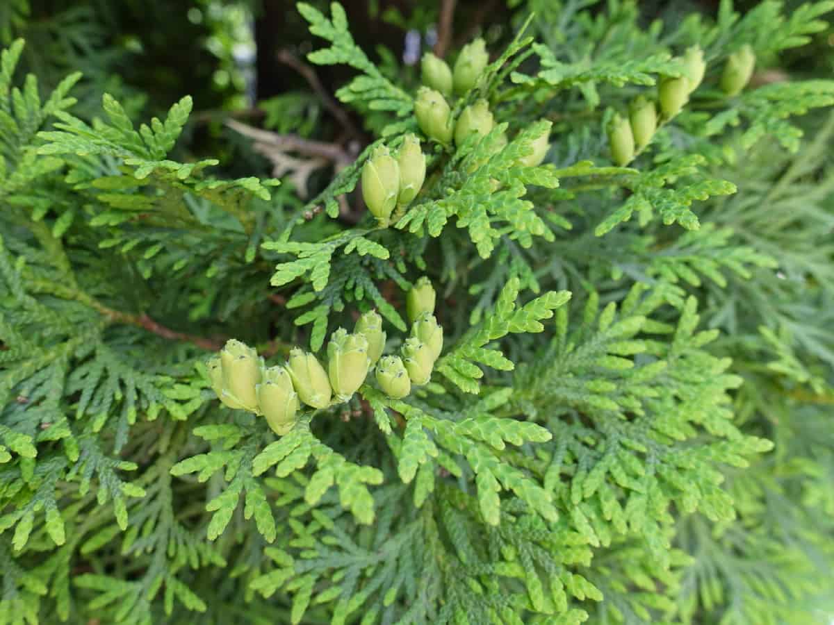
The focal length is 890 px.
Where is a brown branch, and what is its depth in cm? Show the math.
Location: (155, 326)
Edge pixels: (87, 301), (222, 346)
Apparent size = √((222 - 87)² + (346 - 301)²) = 142 px
Actual size ≈ 2.2 cm
Distance = focal length × actual size / apparent size = 890 × 2.2 / 142 = 13.8 cm
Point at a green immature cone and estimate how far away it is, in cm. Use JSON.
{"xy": [380, 184], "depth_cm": 11.1}
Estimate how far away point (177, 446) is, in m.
0.133
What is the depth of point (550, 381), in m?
0.129
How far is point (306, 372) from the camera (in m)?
0.107
